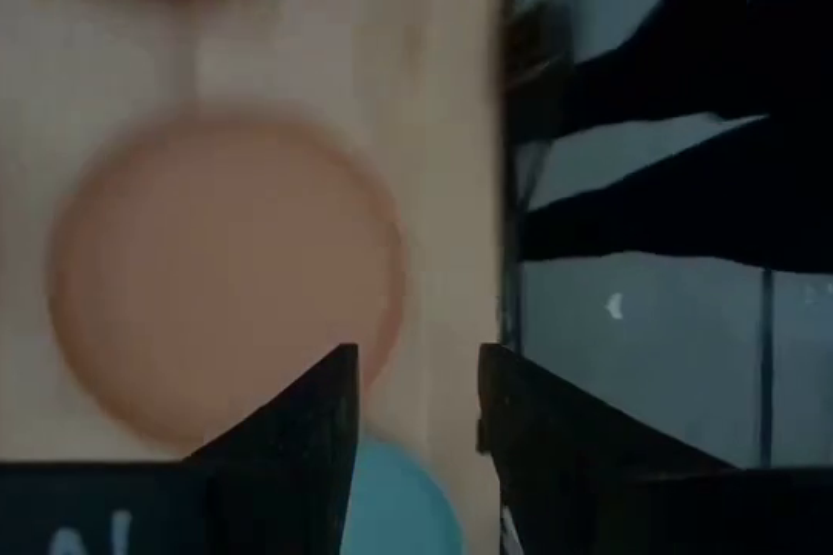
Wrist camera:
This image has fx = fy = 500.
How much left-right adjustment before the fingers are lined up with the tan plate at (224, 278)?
97 millimetres left
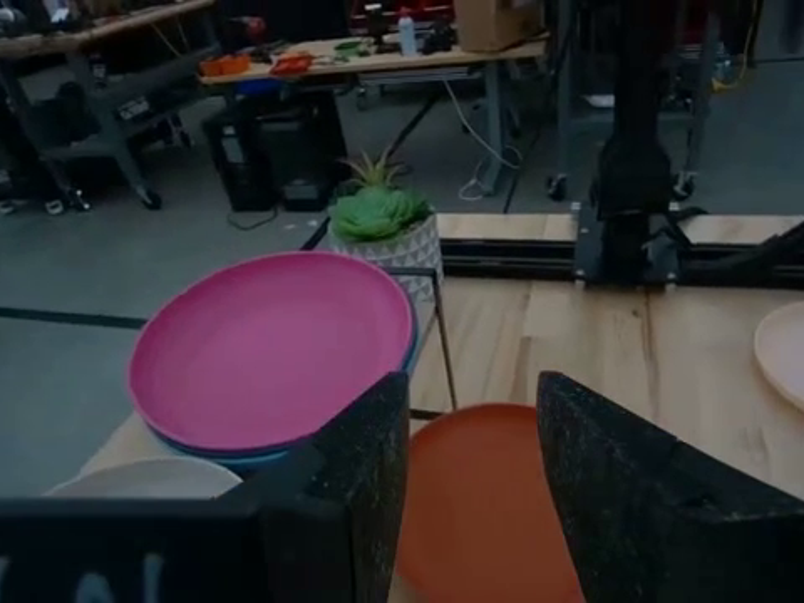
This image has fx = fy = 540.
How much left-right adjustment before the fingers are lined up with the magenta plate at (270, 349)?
130 millimetres left
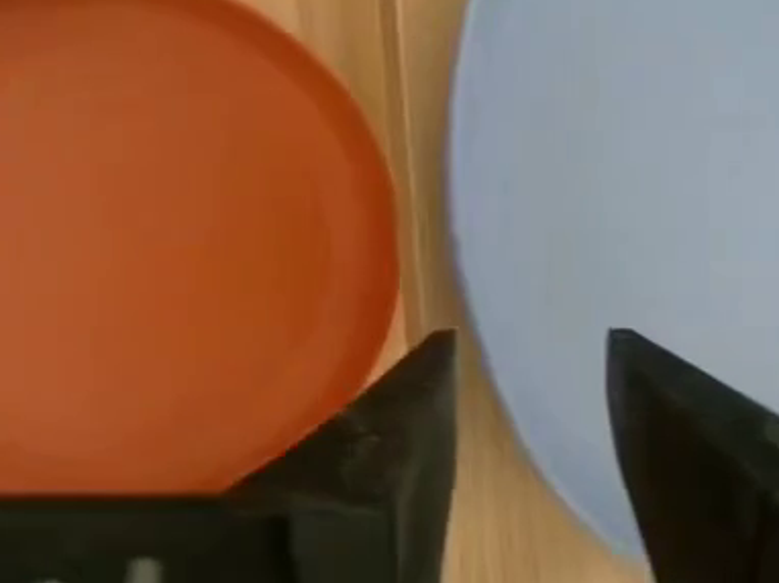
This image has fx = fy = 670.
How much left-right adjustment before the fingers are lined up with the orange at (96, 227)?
150 millimetres left
